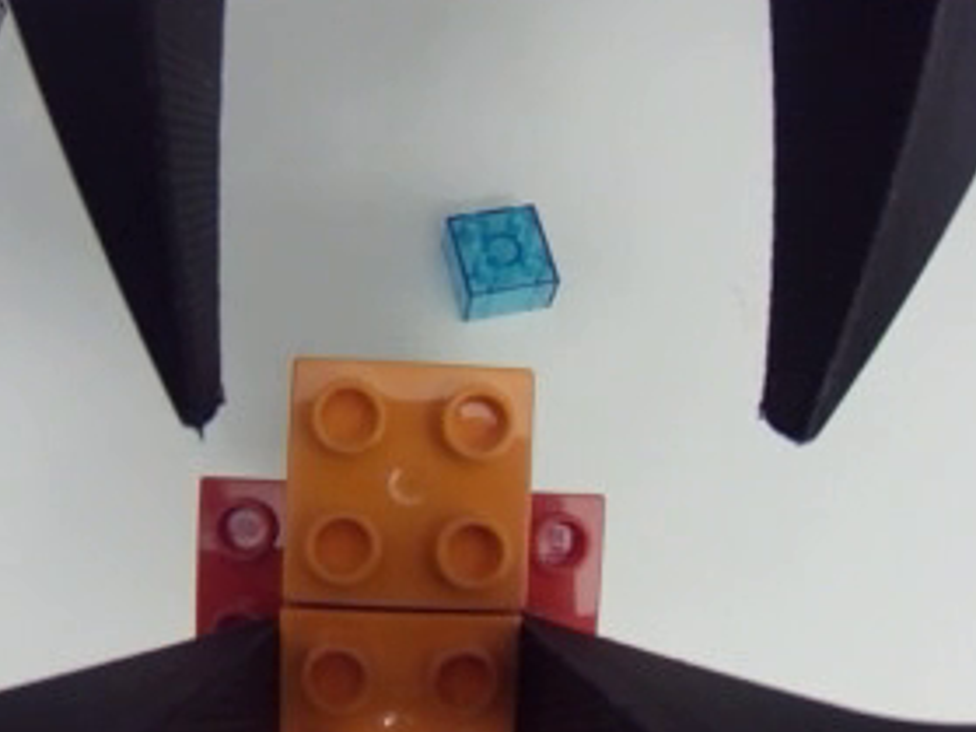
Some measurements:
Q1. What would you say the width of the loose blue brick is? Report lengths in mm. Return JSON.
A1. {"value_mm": 34}

